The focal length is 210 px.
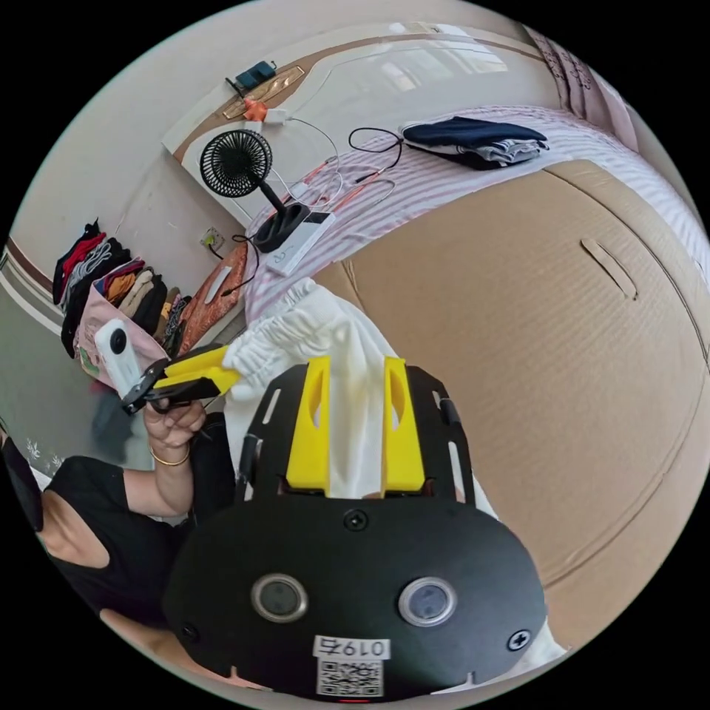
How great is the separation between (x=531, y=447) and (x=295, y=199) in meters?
1.317

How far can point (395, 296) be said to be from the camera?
0.459m

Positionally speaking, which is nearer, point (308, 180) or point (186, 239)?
point (308, 180)

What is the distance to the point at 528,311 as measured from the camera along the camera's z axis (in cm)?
32.7

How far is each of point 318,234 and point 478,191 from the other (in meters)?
0.568

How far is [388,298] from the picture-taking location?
18.34 inches

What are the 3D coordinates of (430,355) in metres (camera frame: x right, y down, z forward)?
(0.149, -0.009, 0.387)

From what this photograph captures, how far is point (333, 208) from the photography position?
730mm

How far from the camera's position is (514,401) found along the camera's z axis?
302mm

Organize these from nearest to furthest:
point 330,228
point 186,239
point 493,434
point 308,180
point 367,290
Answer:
point 493,434
point 367,290
point 330,228
point 308,180
point 186,239

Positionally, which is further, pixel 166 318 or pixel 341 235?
pixel 166 318

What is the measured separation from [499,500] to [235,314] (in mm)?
1308

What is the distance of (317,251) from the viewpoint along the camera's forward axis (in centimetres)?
65.8

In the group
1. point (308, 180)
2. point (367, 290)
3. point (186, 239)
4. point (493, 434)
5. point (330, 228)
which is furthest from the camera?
point (186, 239)

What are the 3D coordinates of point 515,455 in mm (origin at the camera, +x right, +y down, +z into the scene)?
(278, 162, 271)

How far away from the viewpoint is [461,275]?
40.7 cm

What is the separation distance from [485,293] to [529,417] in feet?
0.853

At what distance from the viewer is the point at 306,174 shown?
100.5 centimetres

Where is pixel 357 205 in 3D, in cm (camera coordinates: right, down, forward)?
(1.9, -58.6, 67.1)

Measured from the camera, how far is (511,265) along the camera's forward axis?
1.193ft

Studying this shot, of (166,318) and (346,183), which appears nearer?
(346,183)

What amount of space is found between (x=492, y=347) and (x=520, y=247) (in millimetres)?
286

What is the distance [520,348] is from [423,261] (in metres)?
0.295
